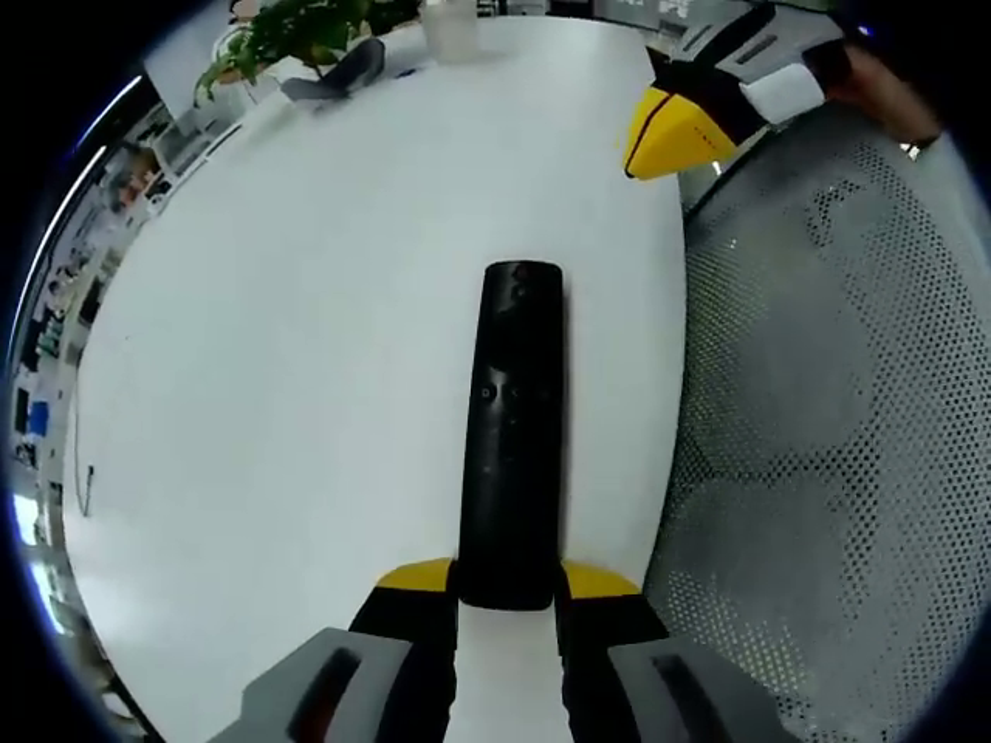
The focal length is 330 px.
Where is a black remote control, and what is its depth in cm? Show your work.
Position in the image: (511, 491)
Opposite edges: (468, 432), (561, 438)
Size in pixels = sqrt((561 - 468)^2 + (438 - 432)^2) = 93 px
Actual size: about 3.6 cm
Depth = focal length * actual size / size in pixels = 330 * 3.6 / 93 = 12.8 cm
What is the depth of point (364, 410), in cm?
14.6
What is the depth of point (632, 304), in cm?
15.6
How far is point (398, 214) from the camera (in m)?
0.18
